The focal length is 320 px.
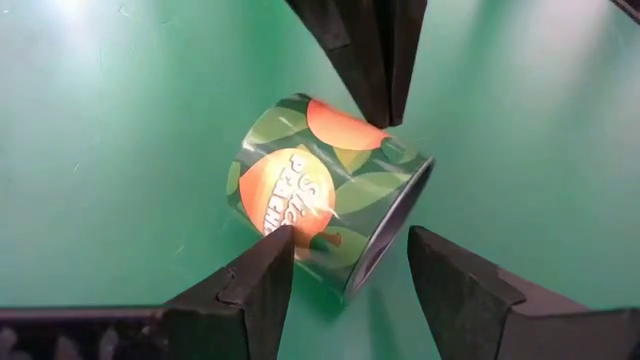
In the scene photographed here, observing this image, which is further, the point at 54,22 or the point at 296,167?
the point at 54,22

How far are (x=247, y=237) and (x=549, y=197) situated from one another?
0.160 metres

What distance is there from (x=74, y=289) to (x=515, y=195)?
215mm

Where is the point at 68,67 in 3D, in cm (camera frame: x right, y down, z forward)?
(-17.6, -8.0, 22.1)

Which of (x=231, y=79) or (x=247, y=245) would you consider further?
(x=231, y=79)

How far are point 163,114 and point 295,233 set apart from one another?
13.7cm

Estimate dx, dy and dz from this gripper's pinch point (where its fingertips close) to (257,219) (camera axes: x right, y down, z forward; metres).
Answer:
(-0.034, -0.006, 0.009)

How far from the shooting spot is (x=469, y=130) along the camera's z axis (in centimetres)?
20.1

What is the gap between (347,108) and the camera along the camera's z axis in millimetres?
206

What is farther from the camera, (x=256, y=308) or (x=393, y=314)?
(x=393, y=314)

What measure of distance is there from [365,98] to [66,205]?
153 millimetres

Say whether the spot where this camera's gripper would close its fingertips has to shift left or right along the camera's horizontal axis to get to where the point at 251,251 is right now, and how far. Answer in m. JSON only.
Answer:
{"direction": "left", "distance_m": 0.029}

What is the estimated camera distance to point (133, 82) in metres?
0.214

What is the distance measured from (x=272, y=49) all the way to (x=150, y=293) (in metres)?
0.184

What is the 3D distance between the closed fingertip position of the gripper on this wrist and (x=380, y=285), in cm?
4.4

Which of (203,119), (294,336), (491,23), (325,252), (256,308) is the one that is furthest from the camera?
(491,23)

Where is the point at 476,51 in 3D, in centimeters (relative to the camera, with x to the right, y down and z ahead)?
(12.0, -10.3, 25.2)

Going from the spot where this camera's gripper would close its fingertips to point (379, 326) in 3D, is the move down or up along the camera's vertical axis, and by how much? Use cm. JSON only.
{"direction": "down", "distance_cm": 4.0}

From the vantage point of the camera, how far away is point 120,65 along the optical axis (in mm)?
224

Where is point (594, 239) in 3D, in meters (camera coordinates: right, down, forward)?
(0.135, 0.028, 0.159)

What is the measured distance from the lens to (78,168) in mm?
172

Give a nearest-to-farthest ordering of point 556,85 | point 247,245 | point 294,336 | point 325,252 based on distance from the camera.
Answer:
1. point 325,252
2. point 294,336
3. point 247,245
4. point 556,85

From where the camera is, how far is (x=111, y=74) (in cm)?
21.8

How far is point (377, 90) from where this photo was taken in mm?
119

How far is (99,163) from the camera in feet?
0.572

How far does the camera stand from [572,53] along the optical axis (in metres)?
0.254

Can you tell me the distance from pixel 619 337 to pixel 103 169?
0.670 feet
